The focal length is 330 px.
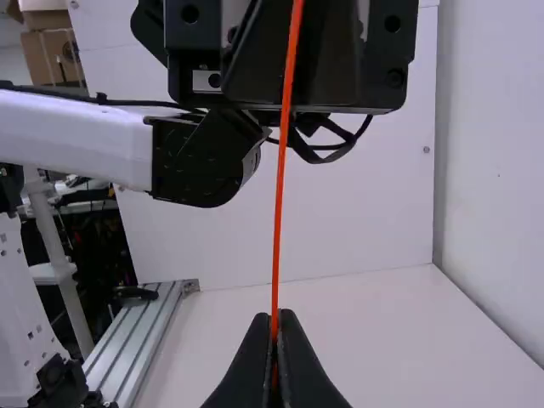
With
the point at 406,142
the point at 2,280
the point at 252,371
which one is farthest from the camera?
the point at 406,142

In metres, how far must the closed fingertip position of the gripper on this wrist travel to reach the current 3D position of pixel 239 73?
0.080

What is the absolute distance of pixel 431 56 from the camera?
28.38 inches

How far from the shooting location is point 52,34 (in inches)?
91.30

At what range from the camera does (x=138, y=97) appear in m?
0.729

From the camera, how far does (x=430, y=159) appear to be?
79.1 cm

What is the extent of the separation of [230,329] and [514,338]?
0.548 metres

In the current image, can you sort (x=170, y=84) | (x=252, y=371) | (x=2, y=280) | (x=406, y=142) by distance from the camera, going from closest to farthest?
(x=252, y=371) → (x=170, y=84) → (x=2, y=280) → (x=406, y=142)

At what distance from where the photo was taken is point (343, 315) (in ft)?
2.333

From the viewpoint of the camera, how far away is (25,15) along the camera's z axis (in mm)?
2266

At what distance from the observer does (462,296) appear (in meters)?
0.727

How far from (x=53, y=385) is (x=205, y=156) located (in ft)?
1.081

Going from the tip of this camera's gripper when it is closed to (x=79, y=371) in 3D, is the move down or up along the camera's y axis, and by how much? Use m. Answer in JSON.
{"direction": "down", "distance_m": 0.162}

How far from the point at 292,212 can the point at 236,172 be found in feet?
1.981

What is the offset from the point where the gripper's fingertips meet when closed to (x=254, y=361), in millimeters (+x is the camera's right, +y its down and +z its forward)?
(-4, -5, -30)

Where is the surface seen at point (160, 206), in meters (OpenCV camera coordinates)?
(-0.272, -0.004, 0.803)

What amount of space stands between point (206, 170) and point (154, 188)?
4.2 centimetres

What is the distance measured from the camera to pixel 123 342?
25.78 inches

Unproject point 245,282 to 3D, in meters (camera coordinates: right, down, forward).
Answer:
(-0.072, 0.194, 0.867)

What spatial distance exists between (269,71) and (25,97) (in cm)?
23.4

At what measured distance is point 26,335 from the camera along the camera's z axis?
1.095ft

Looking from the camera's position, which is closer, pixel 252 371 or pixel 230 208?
pixel 252 371

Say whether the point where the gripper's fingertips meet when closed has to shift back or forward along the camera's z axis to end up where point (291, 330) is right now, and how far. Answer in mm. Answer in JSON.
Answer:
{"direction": "back", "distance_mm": 17}

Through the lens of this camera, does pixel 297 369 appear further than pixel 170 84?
No

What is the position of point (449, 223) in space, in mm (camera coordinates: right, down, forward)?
(430, 37, 809)

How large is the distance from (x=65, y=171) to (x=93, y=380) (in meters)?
0.480
